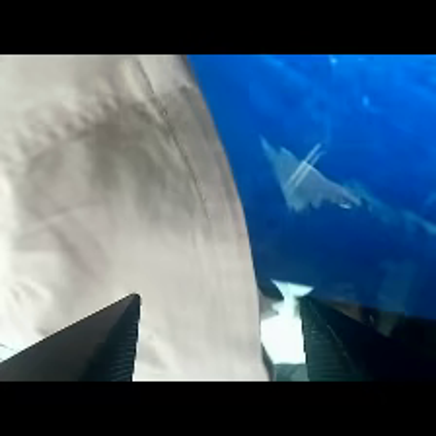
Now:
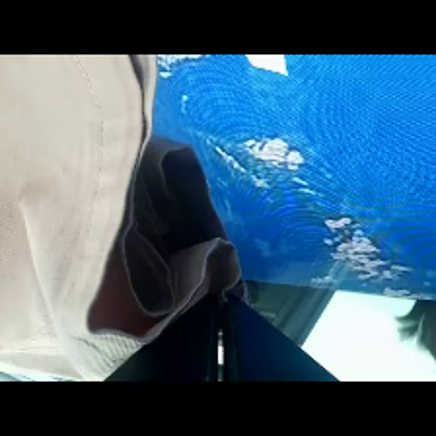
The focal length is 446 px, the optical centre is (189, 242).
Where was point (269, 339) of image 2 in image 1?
on the gripper
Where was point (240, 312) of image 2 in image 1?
on the gripper
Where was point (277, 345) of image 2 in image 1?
on the gripper
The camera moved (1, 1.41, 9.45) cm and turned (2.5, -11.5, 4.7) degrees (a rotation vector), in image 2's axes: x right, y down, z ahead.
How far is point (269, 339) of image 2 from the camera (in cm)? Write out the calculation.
Same point in image 1: it moves with the camera, so can't triangulate
Estimated depth ≈ 12.0 cm
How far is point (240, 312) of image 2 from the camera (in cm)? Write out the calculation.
Same point in image 1: it moves with the camera, so can't triangulate
Estimated depth ≈ 14.0 cm
